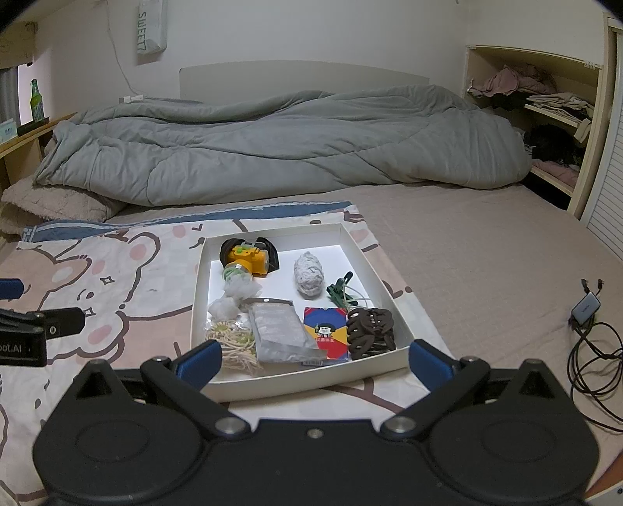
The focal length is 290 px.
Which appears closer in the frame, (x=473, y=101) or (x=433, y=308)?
(x=433, y=308)

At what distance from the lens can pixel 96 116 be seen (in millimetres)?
721

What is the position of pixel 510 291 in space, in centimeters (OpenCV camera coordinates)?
(39.6, 4.3, 50.2)

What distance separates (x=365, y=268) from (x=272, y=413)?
0.28m

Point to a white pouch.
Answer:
(151, 27)

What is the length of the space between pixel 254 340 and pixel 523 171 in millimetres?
1203

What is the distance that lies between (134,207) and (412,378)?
890mm

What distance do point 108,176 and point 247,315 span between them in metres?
0.62

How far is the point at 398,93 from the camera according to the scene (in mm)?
1021

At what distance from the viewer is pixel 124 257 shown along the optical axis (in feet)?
1.75

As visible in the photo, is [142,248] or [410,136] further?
[410,136]

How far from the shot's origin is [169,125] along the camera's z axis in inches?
33.21

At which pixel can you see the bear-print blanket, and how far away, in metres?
(129, 280), 0.491 metres

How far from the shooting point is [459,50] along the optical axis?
1.07 metres

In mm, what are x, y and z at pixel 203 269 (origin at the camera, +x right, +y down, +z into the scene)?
(-201, -2, 484)

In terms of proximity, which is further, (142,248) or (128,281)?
(142,248)

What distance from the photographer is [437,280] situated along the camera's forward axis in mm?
532

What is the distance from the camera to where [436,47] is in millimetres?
1057

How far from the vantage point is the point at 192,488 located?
0.117ft
